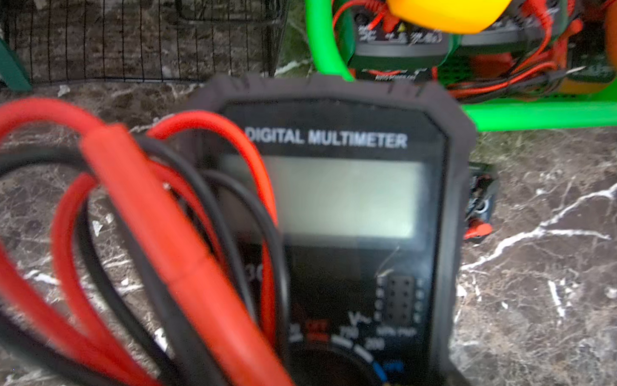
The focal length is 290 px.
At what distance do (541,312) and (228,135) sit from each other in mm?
379

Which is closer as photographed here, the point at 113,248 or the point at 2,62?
the point at 2,62

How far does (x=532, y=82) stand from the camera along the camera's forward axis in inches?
8.83

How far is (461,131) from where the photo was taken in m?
0.067

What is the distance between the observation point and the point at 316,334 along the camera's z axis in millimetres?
72

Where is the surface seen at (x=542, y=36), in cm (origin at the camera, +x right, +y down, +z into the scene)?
(16.8, -10.5, 20.3)

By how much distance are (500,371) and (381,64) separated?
1.011 ft

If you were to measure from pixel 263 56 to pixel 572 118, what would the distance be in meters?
0.249

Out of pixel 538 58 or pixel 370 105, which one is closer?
pixel 370 105

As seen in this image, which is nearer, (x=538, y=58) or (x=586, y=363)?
(x=538, y=58)

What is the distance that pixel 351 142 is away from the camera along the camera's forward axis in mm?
67

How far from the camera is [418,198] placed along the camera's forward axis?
6.8cm

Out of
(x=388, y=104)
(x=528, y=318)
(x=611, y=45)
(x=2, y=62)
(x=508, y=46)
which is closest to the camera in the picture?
(x=388, y=104)

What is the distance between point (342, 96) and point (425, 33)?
0.169m

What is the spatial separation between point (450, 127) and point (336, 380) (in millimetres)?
63

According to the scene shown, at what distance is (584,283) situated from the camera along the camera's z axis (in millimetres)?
312

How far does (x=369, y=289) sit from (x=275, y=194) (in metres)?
0.032

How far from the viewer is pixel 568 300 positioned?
0.308 m

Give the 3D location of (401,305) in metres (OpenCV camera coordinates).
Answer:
(0.023, 0.026, 0.071)

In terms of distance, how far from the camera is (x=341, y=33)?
200mm

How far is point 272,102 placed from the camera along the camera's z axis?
6.6cm

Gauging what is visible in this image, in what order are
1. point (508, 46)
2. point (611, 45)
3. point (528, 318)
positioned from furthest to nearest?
point (528, 318) > point (611, 45) > point (508, 46)

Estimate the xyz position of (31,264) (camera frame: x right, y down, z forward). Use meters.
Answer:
(-0.226, 0.054, 0.234)
